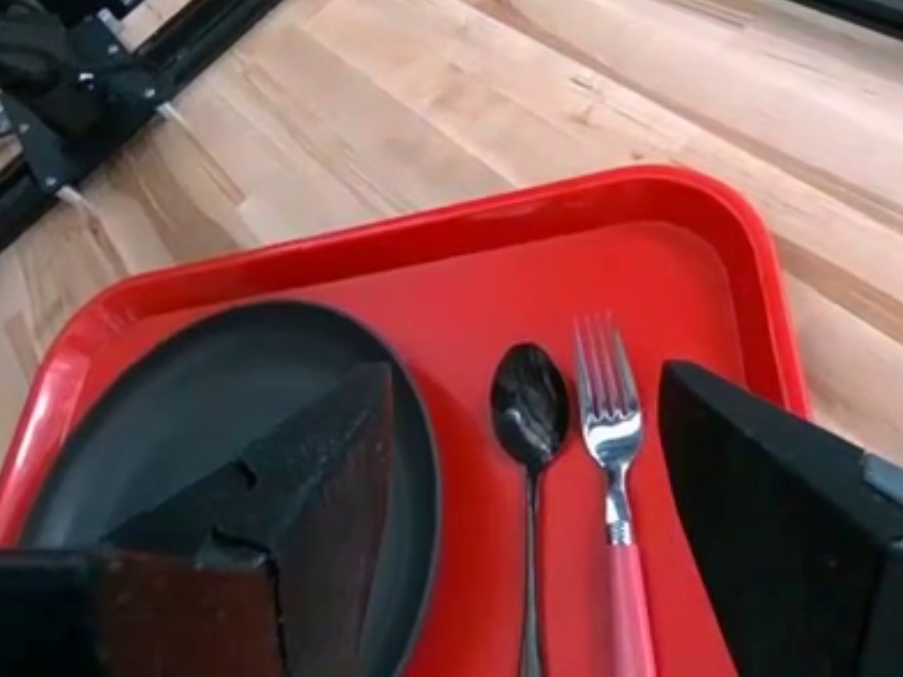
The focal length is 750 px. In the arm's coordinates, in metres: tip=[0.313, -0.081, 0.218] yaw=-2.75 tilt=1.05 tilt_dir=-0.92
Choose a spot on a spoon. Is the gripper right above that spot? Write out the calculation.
Spoon: at (528, 392)
Going straight down, the gripper lands at: (743, 644)
Offset right in the image ~ -0.071 m
Offset up in the image ~ 0.108 m
Image right, in the arm's axes = (cos(yaw), sin(yaw)) = (cos(-2.75), sin(-2.75)) = (-0.924, -0.382)
Image up, in the arm's axes = (-sin(yaw), cos(yaw)) = (0.382, -0.924)
Move = offset right * image right + offset up * image up = -0.071 * (-0.924, -0.382) + 0.108 * (0.382, -0.924) = (0.107, -0.073) m
New position = tip + move = (0.313, -0.081) + (0.107, -0.073) = (0.420, -0.154) m
Length of the move = sqrt(0.107**2 + (-0.073)**2) = 0.130 m
Lined up (within 0.02 m)? 0.130 >= 0.02, so no
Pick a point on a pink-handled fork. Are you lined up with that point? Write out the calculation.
Pink-handled fork: at (604, 376)
Going straight down, the gripper lands at: (743, 644)
Offset right in the image ~ -0.038 m
Offset up in the image ~ 0.116 m
Image right, in the arm's axes = (cos(yaw), sin(yaw)) = (cos(-2.75), sin(-2.75)) = (-0.924, -0.382)
Image up, in the arm's axes = (-sin(yaw), cos(yaw)) = (0.382, -0.924)
Move = offset right * image right + offset up * image up = -0.038 * (-0.924, -0.382) + 0.116 * (0.382, -0.924) = (0.079, -0.093) m
New position = tip + move = (0.313, -0.081) + (0.079, -0.093) = (0.392, -0.174) m
Length of the move = sqrt(0.079**2 + (-0.093)**2) = 0.122 m
Lined up (within 0.02 m)? 0.122 >= 0.02, so no
